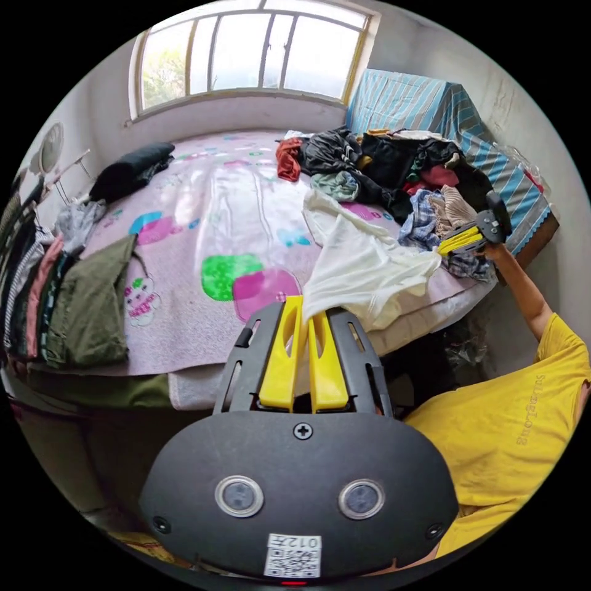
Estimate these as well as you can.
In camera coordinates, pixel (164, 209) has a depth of five hundred sixty-five millimetres.
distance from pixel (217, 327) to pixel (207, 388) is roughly one hundred forty millimetres
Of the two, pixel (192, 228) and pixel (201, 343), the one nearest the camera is pixel (201, 343).
